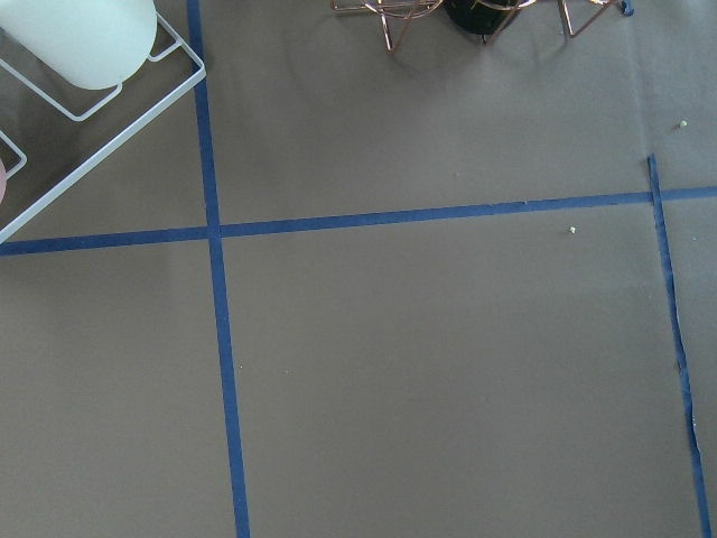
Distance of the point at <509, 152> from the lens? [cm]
46.4 cm from the camera.
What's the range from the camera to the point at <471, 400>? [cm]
About 43.9 cm.
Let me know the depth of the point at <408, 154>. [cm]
Approximately 44.7 cm.
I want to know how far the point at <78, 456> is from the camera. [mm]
Roughly 381 mm from the viewpoint.
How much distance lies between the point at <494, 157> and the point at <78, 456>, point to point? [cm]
Roughly 41.1 cm.
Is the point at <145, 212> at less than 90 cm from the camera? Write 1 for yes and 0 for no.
1
